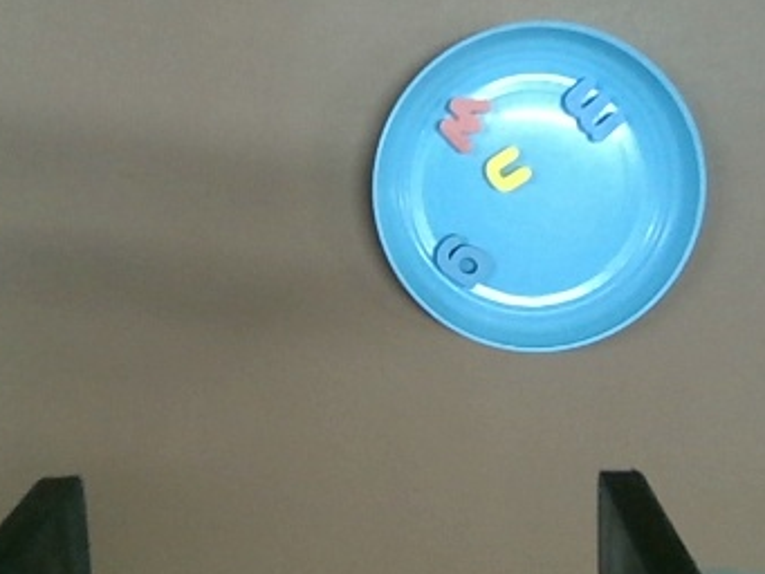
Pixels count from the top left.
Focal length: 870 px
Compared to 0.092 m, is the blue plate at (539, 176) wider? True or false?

true

